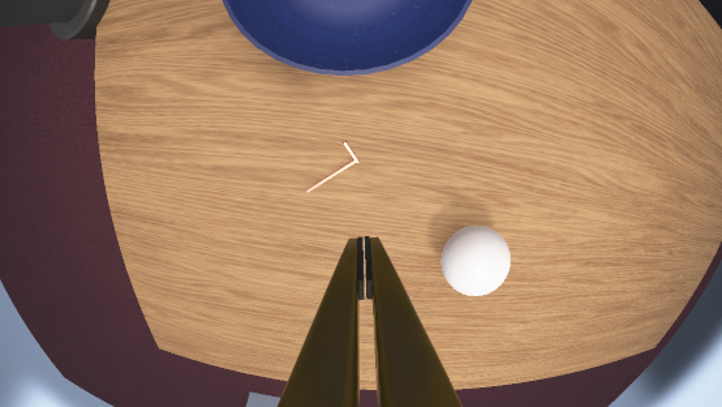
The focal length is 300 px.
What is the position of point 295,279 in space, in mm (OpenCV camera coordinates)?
(-61, 71, 268)

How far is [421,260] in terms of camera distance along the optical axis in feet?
0.848

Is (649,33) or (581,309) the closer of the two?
(649,33)

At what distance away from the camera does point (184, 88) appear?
19.2 cm

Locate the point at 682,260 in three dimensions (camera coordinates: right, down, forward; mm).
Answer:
(533, 97, 282)

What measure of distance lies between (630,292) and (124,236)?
65.7cm

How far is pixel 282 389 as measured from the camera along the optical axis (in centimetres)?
192.5

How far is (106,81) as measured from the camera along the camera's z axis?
0.183m

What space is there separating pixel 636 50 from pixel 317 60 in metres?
0.292

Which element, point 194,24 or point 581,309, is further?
point 581,309

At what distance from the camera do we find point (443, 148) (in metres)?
0.215

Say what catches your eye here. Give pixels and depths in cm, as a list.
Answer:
- ball (476, 260): 19.9 cm
- hex key (339, 170): 22.0 cm

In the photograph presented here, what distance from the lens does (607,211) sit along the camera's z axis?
240 mm

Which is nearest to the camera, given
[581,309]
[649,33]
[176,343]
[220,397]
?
[649,33]

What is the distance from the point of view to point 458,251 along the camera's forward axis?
0.688 feet

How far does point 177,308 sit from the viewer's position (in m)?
0.292

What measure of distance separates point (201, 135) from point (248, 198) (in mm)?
65

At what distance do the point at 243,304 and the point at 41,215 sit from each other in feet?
8.092
